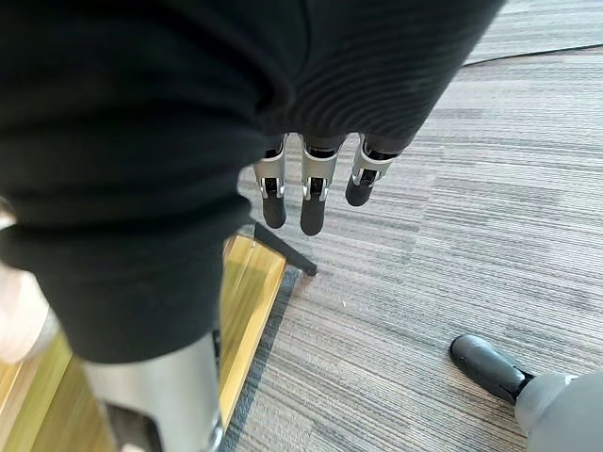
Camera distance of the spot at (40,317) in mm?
214 millimetres
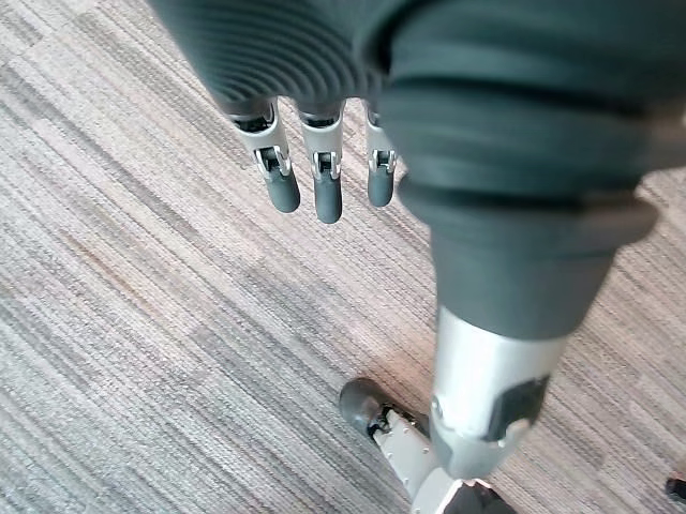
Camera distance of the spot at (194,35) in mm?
65 millimetres
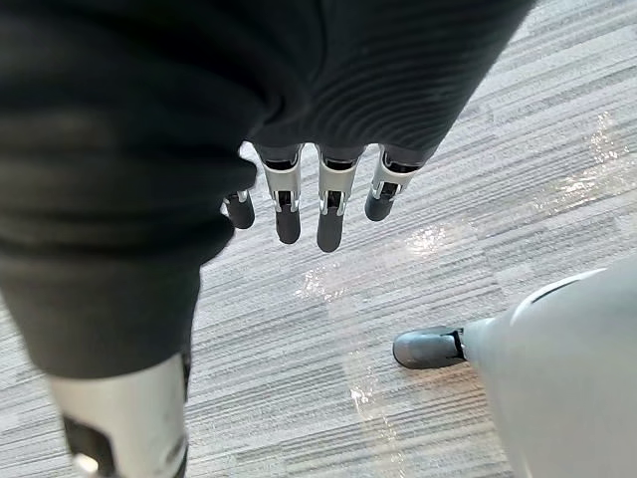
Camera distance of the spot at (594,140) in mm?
493 millimetres
